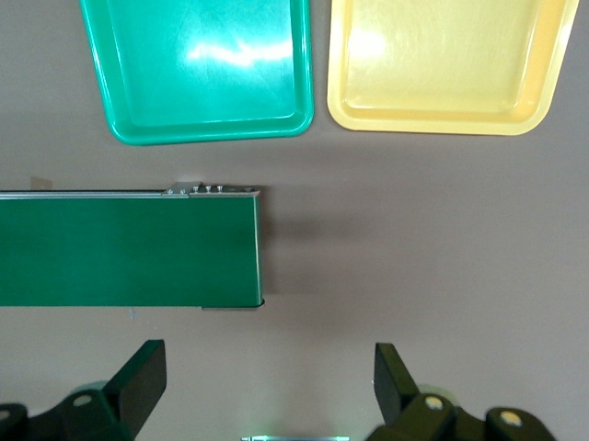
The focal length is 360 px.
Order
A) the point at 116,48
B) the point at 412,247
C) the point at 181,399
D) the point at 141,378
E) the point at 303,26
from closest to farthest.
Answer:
the point at 141,378 → the point at 303,26 → the point at 116,48 → the point at 412,247 → the point at 181,399

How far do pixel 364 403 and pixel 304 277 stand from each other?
273 millimetres

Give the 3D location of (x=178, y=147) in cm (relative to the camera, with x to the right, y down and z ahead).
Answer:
(-15.6, -9.8, 46.7)

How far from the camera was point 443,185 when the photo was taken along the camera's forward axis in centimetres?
48.0

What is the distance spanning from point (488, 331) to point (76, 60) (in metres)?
0.695

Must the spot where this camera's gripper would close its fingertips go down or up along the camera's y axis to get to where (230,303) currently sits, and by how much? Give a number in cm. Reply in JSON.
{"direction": "down", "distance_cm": 4.7}

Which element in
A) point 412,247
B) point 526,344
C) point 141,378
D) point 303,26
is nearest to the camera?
point 141,378

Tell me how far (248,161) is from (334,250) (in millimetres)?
175

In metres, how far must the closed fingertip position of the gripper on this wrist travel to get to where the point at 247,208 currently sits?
0.274

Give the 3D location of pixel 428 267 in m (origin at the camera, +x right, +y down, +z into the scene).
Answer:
(0.194, 0.068, 0.523)

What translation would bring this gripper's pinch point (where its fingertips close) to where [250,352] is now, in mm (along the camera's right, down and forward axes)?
(-64, 153, 416)

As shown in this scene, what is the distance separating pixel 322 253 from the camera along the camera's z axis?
516 millimetres

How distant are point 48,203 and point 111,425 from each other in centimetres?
42.1

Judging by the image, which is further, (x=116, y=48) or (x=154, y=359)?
(x=116, y=48)

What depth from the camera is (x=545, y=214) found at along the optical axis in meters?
0.492

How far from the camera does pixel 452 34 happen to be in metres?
0.416

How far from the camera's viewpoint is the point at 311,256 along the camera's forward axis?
20.40 inches

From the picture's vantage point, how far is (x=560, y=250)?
0.511 m

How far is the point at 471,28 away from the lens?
0.413 metres

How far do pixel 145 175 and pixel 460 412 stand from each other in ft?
1.536

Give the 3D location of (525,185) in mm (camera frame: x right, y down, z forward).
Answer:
(309, -50, 479)

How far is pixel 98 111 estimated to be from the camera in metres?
0.452

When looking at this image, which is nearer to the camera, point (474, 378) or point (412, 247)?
point (412, 247)

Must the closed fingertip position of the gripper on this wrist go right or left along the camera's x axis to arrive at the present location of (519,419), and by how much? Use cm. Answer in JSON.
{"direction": "right", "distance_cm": 7.0}

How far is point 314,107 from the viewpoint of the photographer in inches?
17.62

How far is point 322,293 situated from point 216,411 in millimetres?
303
